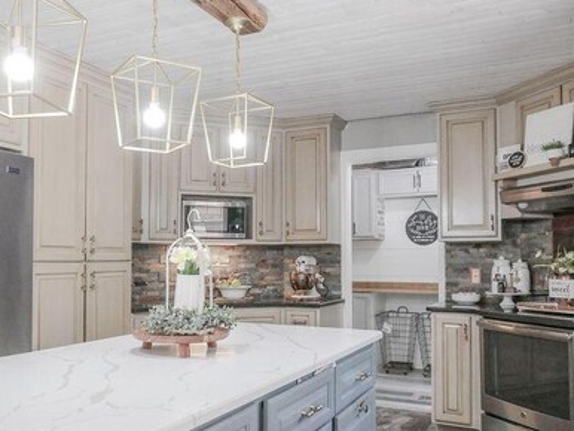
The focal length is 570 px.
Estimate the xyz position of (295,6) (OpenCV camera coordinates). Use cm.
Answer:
(3, -100, 282)

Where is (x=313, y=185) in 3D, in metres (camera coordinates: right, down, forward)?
(0.22, -0.25, 4.90)

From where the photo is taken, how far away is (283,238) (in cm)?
492

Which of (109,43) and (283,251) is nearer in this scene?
(109,43)

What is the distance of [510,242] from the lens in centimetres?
435

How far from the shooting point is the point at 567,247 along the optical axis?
4.00 m

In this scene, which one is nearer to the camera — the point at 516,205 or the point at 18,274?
the point at 18,274

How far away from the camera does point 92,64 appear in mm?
3612

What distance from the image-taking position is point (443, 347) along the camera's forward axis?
4004mm

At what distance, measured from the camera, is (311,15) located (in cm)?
293

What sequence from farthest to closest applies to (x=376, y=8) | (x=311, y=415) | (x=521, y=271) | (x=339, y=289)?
(x=339, y=289) → (x=521, y=271) → (x=376, y=8) → (x=311, y=415)

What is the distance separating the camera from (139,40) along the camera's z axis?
128 inches

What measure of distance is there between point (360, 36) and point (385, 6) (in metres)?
0.37

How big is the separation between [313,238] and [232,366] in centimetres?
308

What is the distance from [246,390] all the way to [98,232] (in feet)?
7.73

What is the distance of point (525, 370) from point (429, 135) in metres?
2.13

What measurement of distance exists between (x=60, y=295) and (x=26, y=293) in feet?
1.00

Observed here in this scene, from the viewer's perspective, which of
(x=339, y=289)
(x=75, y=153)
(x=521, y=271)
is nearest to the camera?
(x=75, y=153)

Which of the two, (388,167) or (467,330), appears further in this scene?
(388,167)

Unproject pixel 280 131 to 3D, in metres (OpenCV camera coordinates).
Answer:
(-0.07, -0.72, 4.99)

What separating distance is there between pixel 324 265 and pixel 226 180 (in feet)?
3.91

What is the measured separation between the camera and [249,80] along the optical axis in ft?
13.0

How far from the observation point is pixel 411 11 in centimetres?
290
